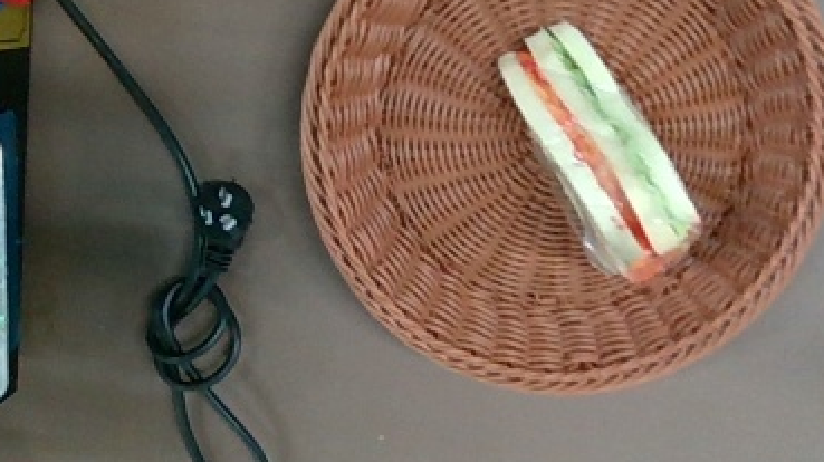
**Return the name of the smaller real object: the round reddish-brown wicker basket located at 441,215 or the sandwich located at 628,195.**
sandwich

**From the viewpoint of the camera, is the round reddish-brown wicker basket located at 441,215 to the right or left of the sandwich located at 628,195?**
left

